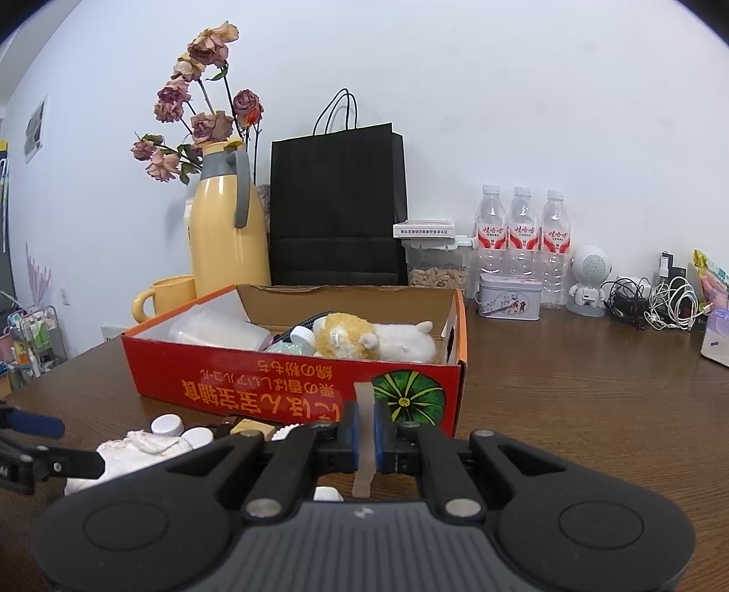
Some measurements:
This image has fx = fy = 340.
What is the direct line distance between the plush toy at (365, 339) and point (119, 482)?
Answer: approx. 22.6 centimeters
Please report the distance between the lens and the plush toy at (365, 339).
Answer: approx. 27.1 centimeters
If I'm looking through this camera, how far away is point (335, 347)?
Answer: approx. 27.5 centimeters
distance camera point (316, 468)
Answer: approx. 8.6 centimeters
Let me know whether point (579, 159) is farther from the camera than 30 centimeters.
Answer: yes
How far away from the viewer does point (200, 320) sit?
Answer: approx. 28.7 centimeters
